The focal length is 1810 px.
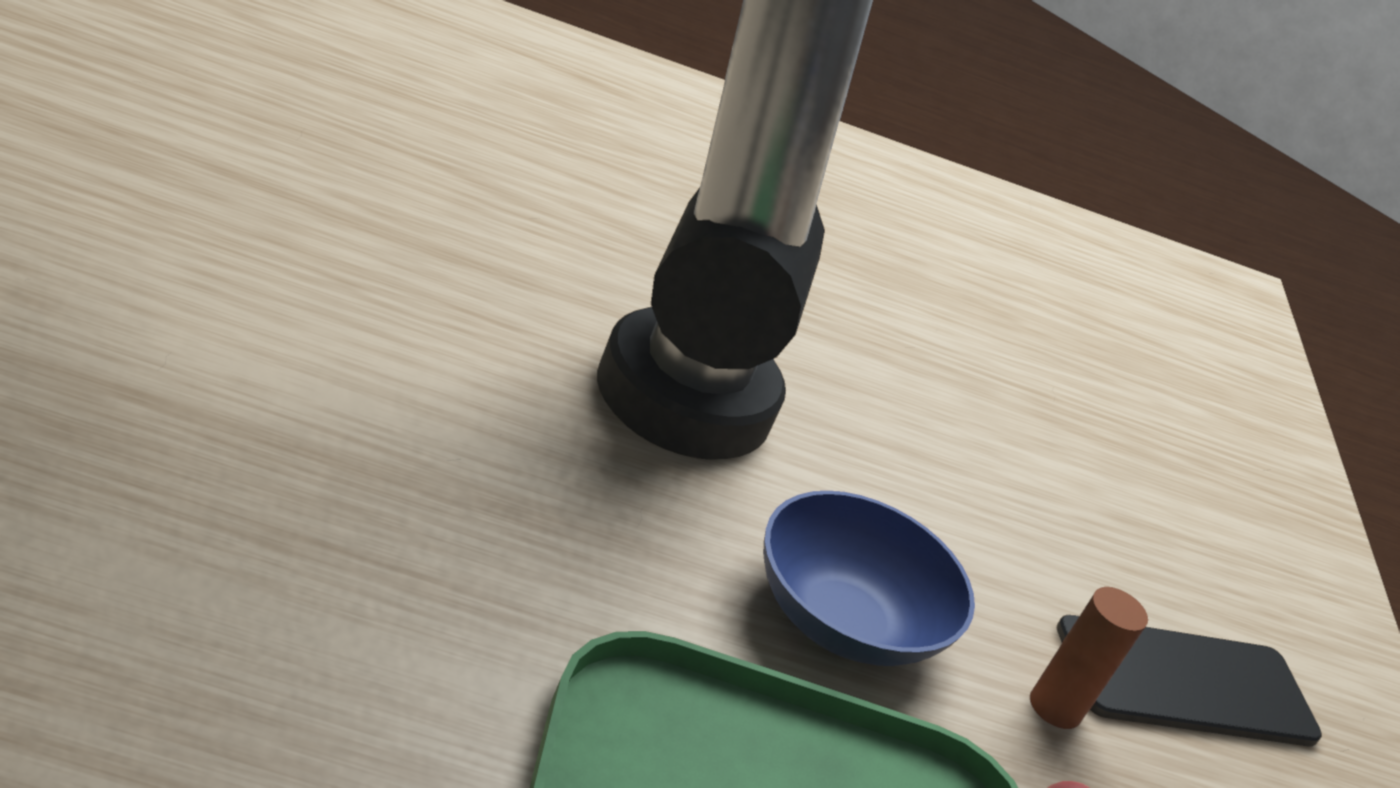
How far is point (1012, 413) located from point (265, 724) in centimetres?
61.3

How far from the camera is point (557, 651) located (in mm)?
929

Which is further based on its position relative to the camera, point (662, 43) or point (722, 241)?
point (662, 43)

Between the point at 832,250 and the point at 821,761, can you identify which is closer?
the point at 821,761

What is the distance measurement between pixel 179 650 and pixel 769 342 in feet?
1.24

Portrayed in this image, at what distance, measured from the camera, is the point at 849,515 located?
1.06 meters

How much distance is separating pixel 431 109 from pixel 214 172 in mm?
205

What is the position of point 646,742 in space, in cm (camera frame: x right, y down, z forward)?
(-2.7, 17.3, 89.6)

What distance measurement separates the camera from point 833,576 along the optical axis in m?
1.04

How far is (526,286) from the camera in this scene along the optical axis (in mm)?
1180

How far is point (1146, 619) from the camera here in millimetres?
982

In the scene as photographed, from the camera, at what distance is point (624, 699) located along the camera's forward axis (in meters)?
0.91

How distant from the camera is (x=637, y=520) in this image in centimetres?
103.2

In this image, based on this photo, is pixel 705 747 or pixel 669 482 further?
pixel 669 482

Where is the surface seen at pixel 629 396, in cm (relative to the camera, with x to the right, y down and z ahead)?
(-4.2, 0.2, 108.4)

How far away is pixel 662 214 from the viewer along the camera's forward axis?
1.31 m

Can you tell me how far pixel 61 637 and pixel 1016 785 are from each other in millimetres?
480
